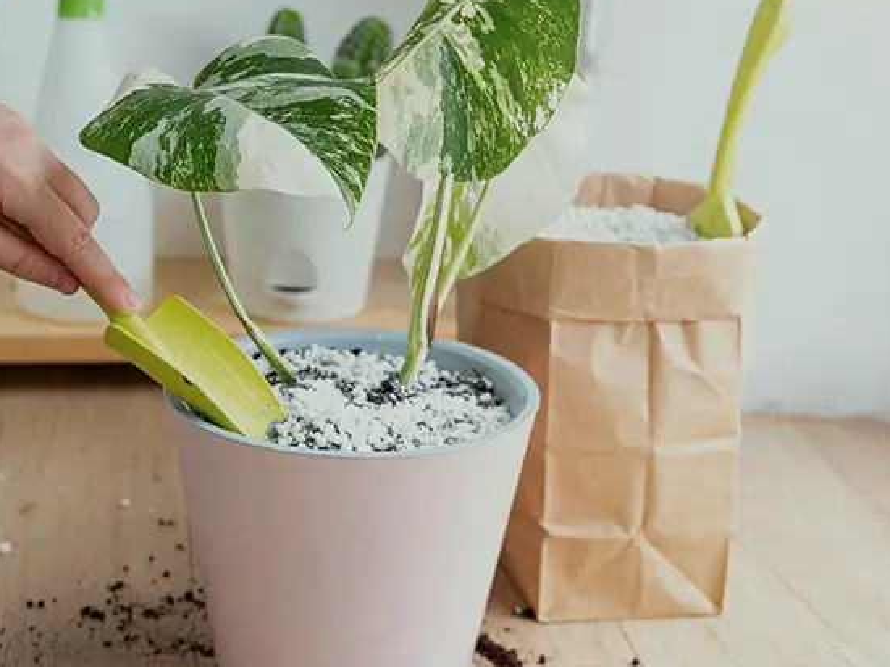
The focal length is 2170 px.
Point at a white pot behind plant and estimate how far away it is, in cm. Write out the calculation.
Position in the image: (304, 251)
Edge pixels: (228, 270), (378, 231)
Span in pixels = sqrt((378 - 228)^2 + (270 - 231)^2) = 155 px
Actual span: about 9.4 cm
Depth = focal length * actual span / span in pixels = 2170 * 9.4 / 155 = 131.6 cm
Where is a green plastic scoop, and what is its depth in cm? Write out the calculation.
Position in the image: (193, 360)
Edge pixels: (2, 222), (277, 419)
Span in pixels = sqrt((277 - 2)^2 + (419 - 222)^2) = 338 px
Actual span: about 15.0 cm
Depth = focal length * actual span / span in pixels = 2170 * 15.0 / 338 = 96.3 cm
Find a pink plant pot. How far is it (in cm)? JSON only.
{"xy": [349, 562], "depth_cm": 93.7}
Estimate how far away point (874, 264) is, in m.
1.353
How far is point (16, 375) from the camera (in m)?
1.386
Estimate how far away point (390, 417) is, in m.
0.956
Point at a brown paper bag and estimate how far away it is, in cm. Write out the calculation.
Position in the image: (622, 411)
Edge pixels: (622, 175), (622, 617)
Span in pixels = 617 - 175 = 442 px
Actual span: about 21.7 cm
Depth = focal length * actual span / span in pixels = 2170 * 21.7 / 442 = 106.5 cm
